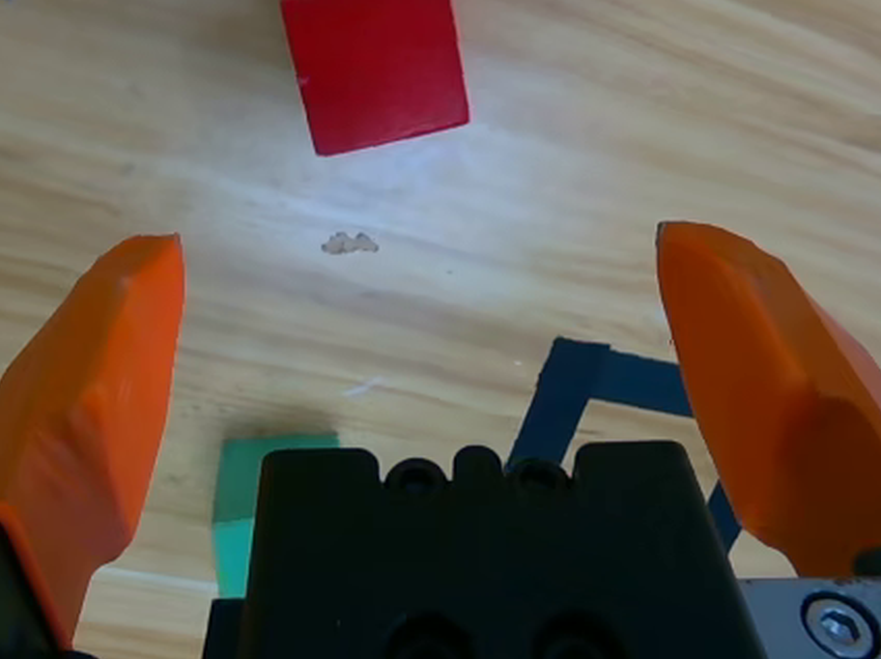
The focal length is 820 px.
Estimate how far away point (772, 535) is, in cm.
10.2
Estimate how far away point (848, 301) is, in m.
0.28
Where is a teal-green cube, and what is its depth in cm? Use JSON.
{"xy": [241, 490], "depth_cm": 26.0}
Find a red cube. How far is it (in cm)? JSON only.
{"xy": [374, 52], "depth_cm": 19.8}
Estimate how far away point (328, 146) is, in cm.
20.8
